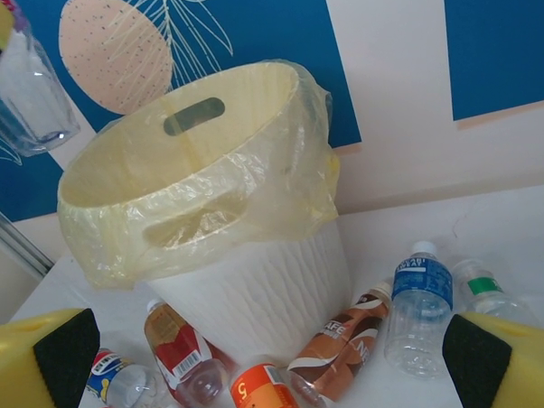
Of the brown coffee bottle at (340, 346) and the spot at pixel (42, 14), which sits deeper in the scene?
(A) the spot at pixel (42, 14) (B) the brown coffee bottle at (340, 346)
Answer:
A
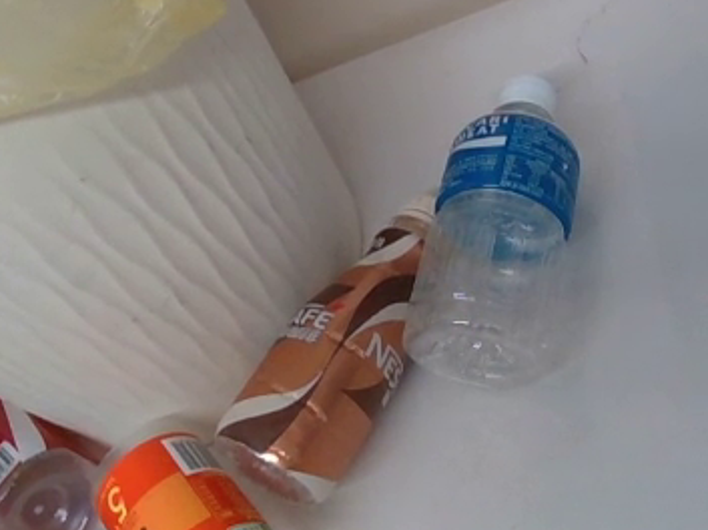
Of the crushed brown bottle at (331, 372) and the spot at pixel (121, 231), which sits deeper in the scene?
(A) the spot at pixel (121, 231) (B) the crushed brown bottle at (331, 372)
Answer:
B
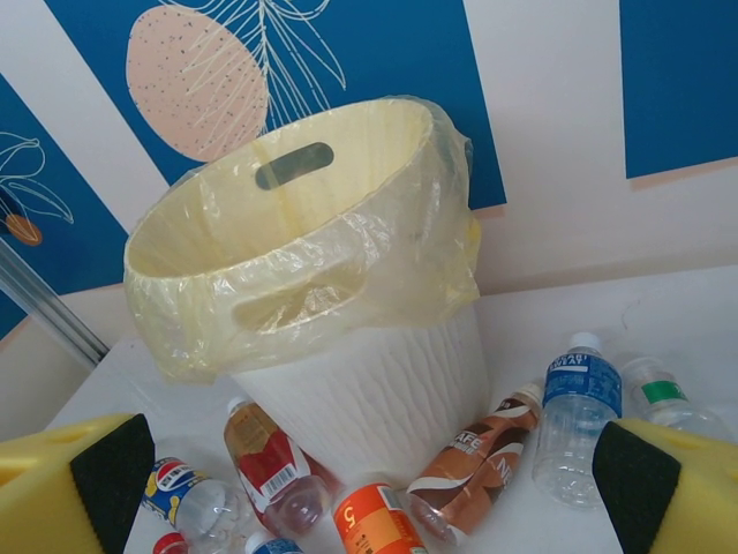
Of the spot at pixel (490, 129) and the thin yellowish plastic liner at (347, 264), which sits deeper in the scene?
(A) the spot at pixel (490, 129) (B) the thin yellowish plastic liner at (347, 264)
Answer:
A
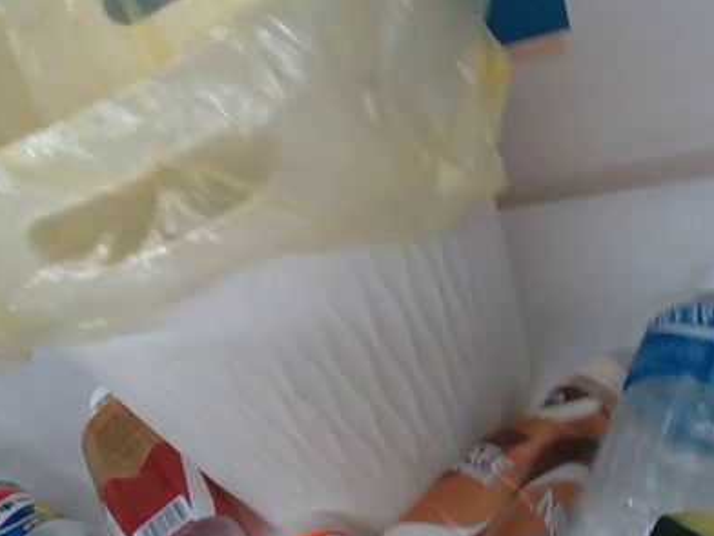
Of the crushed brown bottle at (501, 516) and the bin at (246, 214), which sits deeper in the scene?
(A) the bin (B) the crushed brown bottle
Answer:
B
